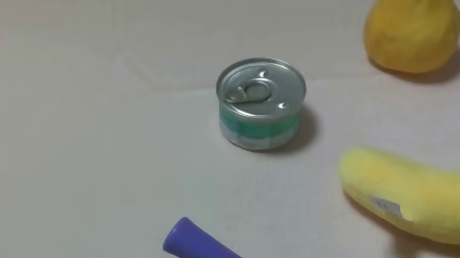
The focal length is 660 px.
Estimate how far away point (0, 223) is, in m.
0.452
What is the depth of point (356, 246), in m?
0.431
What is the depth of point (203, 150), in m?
0.485
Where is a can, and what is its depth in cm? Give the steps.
Position in the image: (260, 92)
Edges: (261, 59), (261, 149)
Apparent span = 149 - 59 = 90 px
Physical span ≈ 7.0 cm
Depth = focal length × physical span / apparent span = 660 × 7.0 / 90 = 51.3 cm
